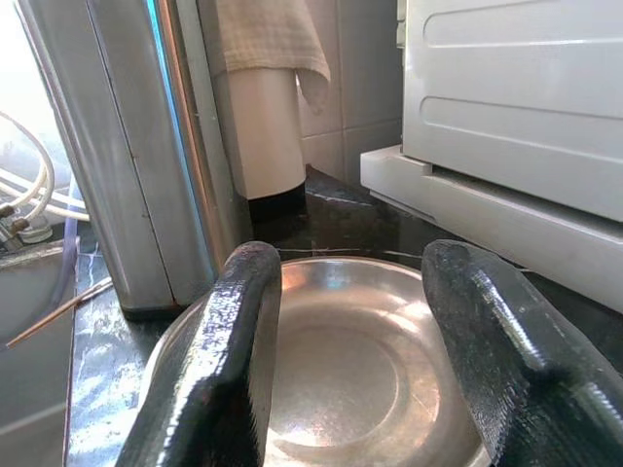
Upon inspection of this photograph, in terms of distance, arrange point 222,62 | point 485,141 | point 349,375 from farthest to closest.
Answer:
point 485,141 > point 222,62 > point 349,375

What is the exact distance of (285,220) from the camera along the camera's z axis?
0.481 meters

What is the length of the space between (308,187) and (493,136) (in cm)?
26.6

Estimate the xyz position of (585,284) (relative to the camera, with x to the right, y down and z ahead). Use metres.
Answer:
(0.240, 0.046, 0.341)

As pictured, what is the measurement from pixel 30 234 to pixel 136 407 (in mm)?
311

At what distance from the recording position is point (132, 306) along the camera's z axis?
0.320 metres

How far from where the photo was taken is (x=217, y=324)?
0.205 ft

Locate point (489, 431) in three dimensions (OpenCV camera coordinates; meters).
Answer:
(0.032, 0.036, 0.070)

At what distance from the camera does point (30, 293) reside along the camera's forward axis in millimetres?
459

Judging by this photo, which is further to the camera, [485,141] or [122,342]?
[485,141]

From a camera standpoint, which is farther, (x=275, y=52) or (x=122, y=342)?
(x=275, y=52)

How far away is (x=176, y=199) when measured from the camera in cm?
29.0

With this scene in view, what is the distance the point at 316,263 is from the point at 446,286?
0.224 meters

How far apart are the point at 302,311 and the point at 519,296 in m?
0.240

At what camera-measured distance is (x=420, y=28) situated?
0.438 meters

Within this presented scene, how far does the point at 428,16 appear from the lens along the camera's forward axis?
423mm

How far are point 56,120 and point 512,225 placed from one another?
403mm

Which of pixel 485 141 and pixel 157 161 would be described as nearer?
pixel 157 161

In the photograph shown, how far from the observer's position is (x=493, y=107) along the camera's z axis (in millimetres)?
383

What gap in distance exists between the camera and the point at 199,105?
27.6 centimetres

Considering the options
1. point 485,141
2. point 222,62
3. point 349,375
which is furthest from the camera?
point 485,141

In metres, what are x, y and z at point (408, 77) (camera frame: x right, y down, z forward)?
(0.116, -0.188, 0.470)

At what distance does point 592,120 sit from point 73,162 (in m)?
0.399
